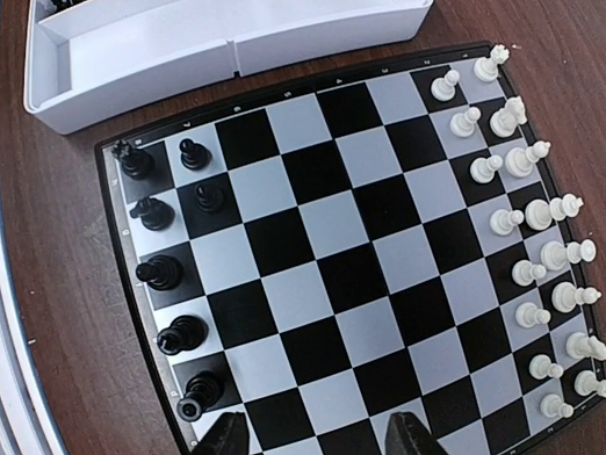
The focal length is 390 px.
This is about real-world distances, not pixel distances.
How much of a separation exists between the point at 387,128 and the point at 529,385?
7.33 inches

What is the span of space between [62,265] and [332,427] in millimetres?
194

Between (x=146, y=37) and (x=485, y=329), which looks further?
(x=146, y=37)

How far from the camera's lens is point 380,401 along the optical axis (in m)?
0.203

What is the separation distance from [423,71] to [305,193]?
0.114 meters

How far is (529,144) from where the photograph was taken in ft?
0.760

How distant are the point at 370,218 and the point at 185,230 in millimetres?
104

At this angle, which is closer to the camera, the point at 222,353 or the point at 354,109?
the point at 222,353

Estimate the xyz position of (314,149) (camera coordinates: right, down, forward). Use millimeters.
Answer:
(6, -45, 224)

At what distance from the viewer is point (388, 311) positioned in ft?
0.693

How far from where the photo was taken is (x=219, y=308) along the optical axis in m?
0.207

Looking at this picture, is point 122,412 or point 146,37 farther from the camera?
point 146,37

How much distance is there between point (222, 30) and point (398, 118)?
136 mm

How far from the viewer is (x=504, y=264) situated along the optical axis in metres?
0.218

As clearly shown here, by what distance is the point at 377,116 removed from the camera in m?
0.229

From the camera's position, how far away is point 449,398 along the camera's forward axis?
205mm

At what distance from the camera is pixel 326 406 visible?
202mm

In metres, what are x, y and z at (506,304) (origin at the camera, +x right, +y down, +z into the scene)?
(0.123, 0.047, 0.214)

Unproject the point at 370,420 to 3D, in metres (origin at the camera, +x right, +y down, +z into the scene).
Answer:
(0.038, 0.109, 0.201)

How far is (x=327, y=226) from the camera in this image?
217 mm

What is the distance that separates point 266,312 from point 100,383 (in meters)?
0.120
